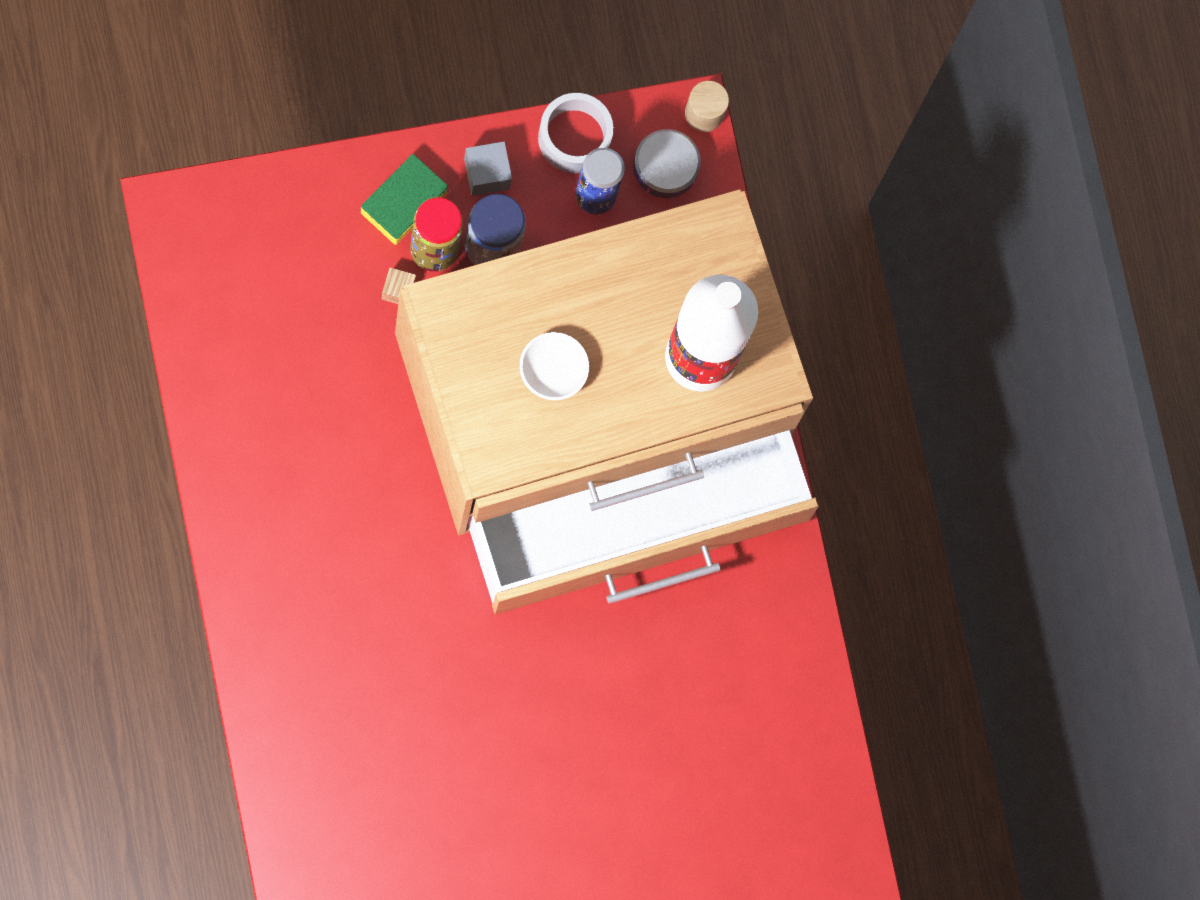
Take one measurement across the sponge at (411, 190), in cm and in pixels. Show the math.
True span ≈ 10.3 cm
Opposite edges: (376, 227), (431, 171)
Span in the image = √((431 − 376)² + (227 − 171)²) = 78 px
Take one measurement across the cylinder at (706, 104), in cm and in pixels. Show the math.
True span ≈ 6.6 cm
Opposite edges: (698, 130), (714, 82)
Span in the image = √((714 − 698)² + (130 − 82)²) = 51 px
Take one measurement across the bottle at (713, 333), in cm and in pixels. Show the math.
True span ≈ 8.7 cm
Opposite edges: (678, 317), (744, 348)
Span in the image = √((744 − 678)² + (348 − 317)²) = 73 px
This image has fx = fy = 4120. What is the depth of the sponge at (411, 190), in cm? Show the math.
Depth = focal length × true span / span in the image = 4120 × 10.3 / 78 = 544.1 cm
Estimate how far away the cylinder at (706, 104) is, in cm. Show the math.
Depth = focal length × true span / span in the image = 4120 × 6.6 / 51 = 533.2 cm
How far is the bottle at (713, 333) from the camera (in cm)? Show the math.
Depth = focal length × true span / span in the image = 4120 × 8.7 / 73 = 491.0 cm
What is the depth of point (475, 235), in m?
5.178
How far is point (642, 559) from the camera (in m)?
5.126
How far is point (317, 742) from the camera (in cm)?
515.0
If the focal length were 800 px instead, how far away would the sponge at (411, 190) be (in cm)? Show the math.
Depth = focal length × true span / span in the image = 800 × 10.3 / 78 = 105.6 cm
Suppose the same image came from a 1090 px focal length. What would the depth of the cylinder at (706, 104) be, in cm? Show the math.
Depth = focal length × true span / span in the image = 1090 × 6.6 / 51 = 141.1 cm
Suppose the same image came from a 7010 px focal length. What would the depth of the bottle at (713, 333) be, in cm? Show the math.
Depth = focal length × true span / span in the image = 7010 × 8.7 / 73 = 835.4 cm
